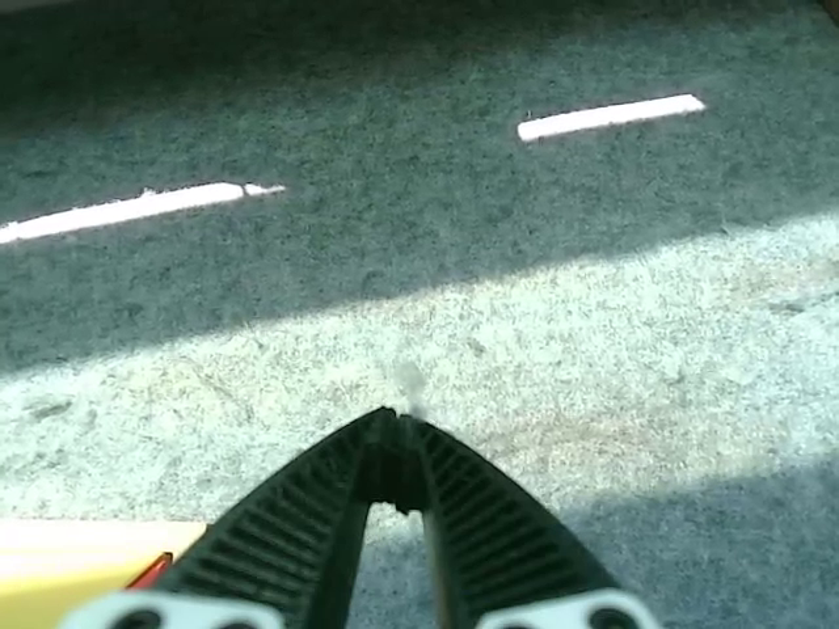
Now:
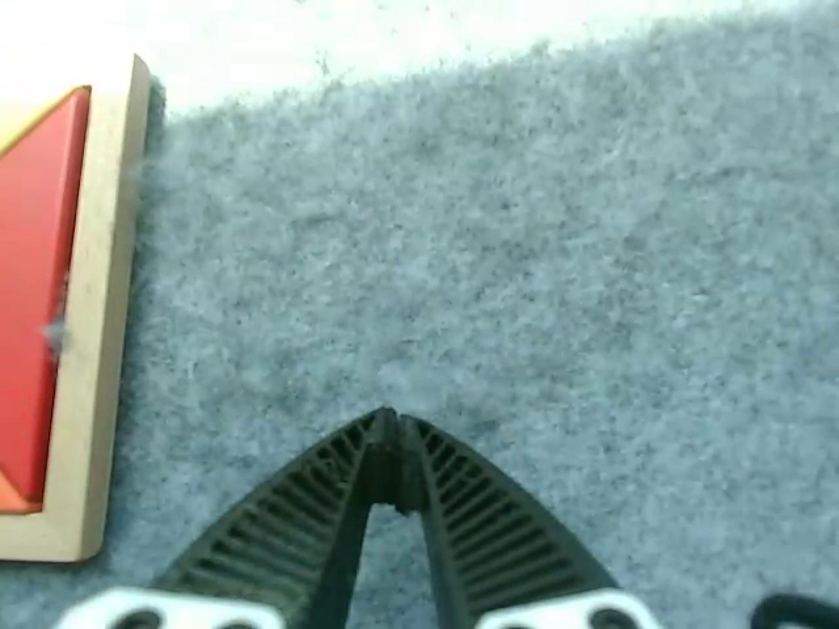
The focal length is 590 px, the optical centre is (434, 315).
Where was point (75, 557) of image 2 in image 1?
out of view
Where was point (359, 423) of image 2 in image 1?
on the gripper
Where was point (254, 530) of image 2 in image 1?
on the gripper
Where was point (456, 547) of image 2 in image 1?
on the gripper
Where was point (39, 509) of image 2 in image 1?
out of view
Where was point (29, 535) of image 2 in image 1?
out of view
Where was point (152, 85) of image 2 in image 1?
hidden
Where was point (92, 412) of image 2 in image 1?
out of view
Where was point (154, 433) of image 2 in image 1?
out of view
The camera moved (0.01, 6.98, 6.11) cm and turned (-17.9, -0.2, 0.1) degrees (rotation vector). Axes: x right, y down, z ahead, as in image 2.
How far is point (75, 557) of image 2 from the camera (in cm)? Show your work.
Match in image 1: out of view, so can't triangulate
Depth ≈ 12.7 cm
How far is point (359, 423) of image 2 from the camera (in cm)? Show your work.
Match in image 1: it moves with the camera, so can't triangulate
Depth ≈ 12.0 cm
